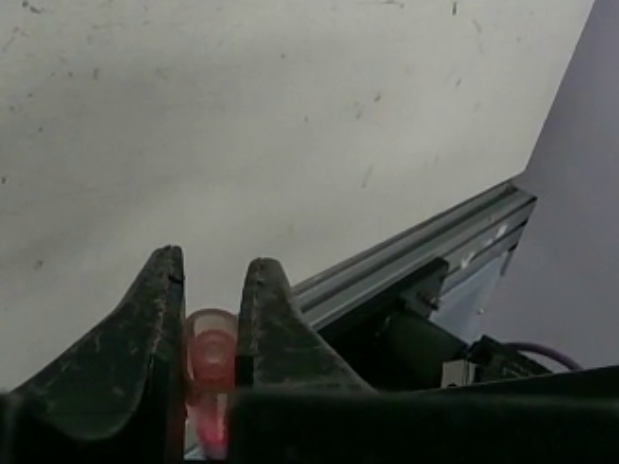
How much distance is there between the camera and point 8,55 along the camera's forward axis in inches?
7.50

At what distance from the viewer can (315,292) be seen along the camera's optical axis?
0.434 m

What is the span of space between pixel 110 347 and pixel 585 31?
26.16 inches

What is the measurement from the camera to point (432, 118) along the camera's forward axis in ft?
1.493

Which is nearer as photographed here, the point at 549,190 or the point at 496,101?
the point at 496,101

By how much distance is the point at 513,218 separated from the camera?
0.732m

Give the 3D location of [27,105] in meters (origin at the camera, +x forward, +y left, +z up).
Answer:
(0.204, 0.080, 0.036)

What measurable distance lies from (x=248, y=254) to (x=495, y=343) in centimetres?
22.0

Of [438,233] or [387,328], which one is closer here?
[387,328]

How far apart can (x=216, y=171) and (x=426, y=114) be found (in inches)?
7.39

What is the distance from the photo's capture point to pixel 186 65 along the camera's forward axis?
0.251 meters

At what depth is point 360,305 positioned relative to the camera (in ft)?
1.615

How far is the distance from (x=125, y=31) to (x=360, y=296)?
299mm

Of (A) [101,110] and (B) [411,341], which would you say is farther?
(B) [411,341]

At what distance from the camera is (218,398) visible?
0.117 meters

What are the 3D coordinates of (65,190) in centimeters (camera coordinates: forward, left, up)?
(23.2, 7.8, 1.3)

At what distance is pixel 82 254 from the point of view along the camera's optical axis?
0.831ft
